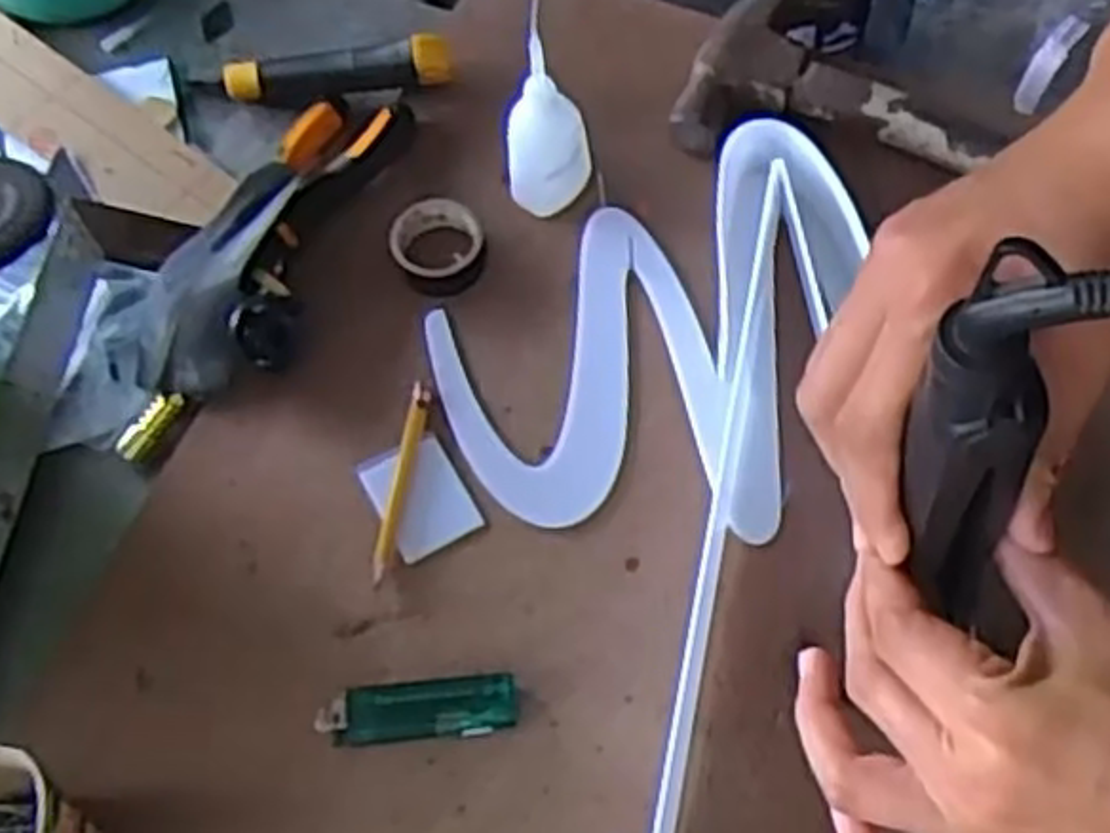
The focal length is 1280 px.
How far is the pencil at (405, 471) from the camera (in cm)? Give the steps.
Opposite edges: (424, 382), (375, 587)
Physical size across the view ≈ 9.5 cm
Size in the image = √((424 − 375)² + (587 − 382)²) = 211 px
Distance from the camera = focal length × physical size / size in the image = 1280 × 9.5 / 211 = 57.6 cm
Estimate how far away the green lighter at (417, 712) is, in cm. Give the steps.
Opposite edges: (315, 722), (519, 701)
Physical size across the view ≈ 8.5 cm
Size in the image = √((519 − 315)² + (722 − 701)²) = 205 px
Distance from the camera = focal length × physical size / size in the image = 1280 × 8.5 / 205 = 53.1 cm
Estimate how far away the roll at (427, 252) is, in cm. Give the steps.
Opposite edges: (436, 197), (436, 295)
Physical size across the view ≈ 4.8 cm
Size in the image = 295 − 197 = 98 px
Distance from the camera = focal length × physical size / size in the image = 1280 × 4.8 / 98 = 62.7 cm
